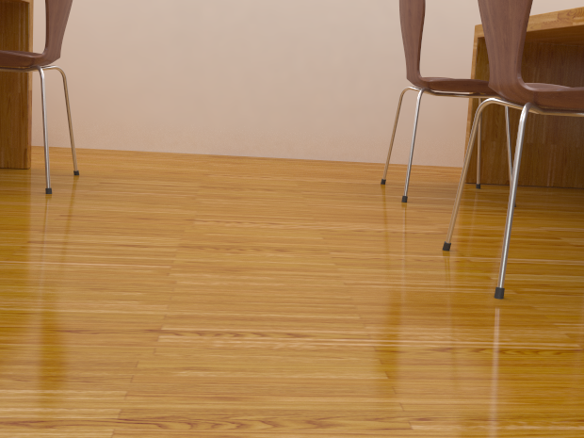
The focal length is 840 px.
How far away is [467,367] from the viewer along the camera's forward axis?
116 centimetres

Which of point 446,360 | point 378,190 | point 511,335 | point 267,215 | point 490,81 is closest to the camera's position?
point 446,360

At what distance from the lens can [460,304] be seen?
148cm

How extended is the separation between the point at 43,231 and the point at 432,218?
1.06 m

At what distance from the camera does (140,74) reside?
362 centimetres

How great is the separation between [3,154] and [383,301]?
1.85 metres

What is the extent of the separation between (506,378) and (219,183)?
1.82 metres

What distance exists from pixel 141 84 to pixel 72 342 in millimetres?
2563

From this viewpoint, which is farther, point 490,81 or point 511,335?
point 490,81

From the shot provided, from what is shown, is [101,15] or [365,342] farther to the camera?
[101,15]

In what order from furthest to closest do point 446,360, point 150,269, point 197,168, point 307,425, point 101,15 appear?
point 101,15 > point 197,168 > point 150,269 > point 446,360 > point 307,425

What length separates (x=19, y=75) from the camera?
2.85m

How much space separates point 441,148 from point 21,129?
181cm

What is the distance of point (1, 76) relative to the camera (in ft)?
9.34

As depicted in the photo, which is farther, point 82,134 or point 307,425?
point 82,134

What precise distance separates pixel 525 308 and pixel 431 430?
0.59m

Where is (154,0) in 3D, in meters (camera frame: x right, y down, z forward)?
(-0.58, -0.93, 3.57)

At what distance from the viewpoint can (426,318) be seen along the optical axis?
4.55 feet

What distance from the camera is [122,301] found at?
141 cm

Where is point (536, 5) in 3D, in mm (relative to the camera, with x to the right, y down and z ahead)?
(1100, -963, 3660)

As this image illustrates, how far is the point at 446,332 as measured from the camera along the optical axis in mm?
1320

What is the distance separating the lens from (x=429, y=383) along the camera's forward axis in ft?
3.60

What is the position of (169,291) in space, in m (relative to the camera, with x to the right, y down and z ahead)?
(-0.21, 0.13, 1.48)
